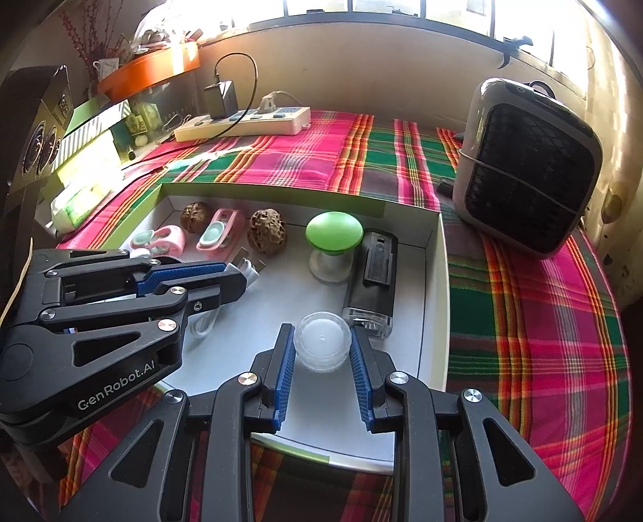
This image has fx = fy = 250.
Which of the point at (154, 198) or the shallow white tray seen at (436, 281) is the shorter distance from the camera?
The shallow white tray seen at (436, 281) is nearer.
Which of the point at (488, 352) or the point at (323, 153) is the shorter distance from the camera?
The point at (488, 352) is nearer.
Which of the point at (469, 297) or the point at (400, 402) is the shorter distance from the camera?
The point at (400, 402) is nearer.
